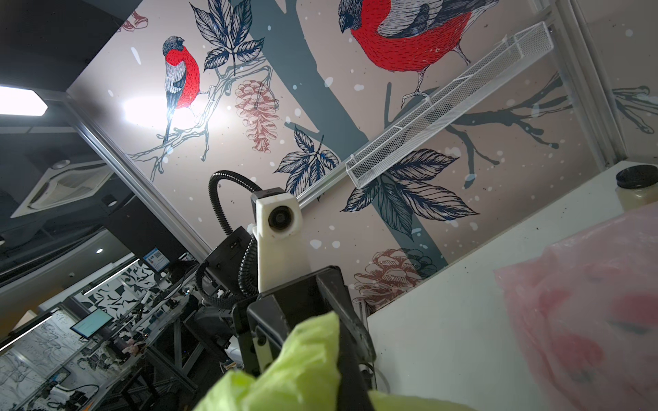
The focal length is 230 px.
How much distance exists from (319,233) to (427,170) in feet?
1.11

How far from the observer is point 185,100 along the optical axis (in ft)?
1.95

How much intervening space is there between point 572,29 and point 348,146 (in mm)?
527

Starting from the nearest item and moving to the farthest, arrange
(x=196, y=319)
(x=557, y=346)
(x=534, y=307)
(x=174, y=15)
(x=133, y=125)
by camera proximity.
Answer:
(x=557, y=346) → (x=534, y=307) → (x=196, y=319) → (x=174, y=15) → (x=133, y=125)

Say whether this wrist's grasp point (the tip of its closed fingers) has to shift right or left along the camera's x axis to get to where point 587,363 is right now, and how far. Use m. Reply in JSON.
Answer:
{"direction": "right", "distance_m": 0.352}

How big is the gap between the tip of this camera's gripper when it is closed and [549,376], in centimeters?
42.5

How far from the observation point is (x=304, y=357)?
0.07 m

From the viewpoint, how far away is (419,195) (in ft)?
2.09

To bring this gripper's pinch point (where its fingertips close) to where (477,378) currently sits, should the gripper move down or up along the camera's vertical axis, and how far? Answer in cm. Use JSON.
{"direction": "down", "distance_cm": 22.4}

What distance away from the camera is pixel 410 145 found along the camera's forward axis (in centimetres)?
51.5

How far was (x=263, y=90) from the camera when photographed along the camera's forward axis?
0.58 metres

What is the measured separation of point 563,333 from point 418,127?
42.8cm

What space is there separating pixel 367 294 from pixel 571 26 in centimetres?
77.6

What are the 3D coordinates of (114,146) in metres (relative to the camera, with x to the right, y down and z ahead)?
(-0.587, -0.144, 0.628)

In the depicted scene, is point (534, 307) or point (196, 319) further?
point (196, 319)

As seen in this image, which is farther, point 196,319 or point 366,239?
point 366,239

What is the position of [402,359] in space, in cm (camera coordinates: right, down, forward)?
(15.6, 31.3, 49.6)

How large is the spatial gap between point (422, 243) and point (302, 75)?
53.5 cm

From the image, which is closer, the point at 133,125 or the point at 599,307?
the point at 599,307

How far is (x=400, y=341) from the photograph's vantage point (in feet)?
1.75

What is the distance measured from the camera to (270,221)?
19.0 cm

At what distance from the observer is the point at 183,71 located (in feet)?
1.88

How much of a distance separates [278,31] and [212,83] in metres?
0.20

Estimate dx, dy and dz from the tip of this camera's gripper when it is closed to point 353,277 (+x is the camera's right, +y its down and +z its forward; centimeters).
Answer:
(7.2, 16.6, 62.2)

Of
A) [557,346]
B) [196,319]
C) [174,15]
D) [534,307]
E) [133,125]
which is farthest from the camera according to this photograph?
[133,125]

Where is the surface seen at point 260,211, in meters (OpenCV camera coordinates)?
(-0.055, 0.006, 0.183)

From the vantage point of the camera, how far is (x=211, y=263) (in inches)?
9.98
